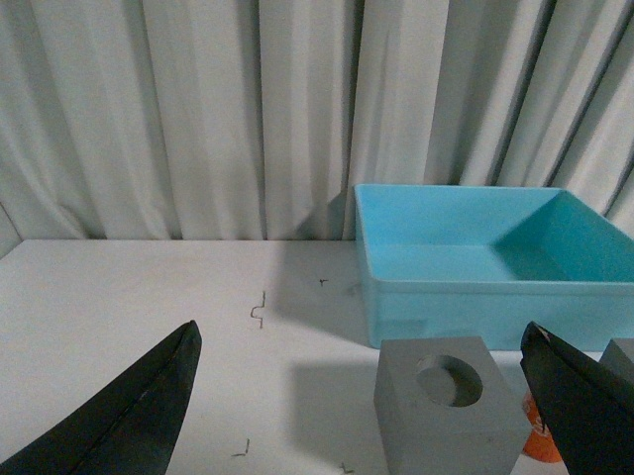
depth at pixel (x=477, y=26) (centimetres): 47.6
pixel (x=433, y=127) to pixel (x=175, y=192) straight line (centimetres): 38.0
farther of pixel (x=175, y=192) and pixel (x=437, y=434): pixel (x=175, y=192)
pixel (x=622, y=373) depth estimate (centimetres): 31.1
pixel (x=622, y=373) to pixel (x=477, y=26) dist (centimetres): 40.6
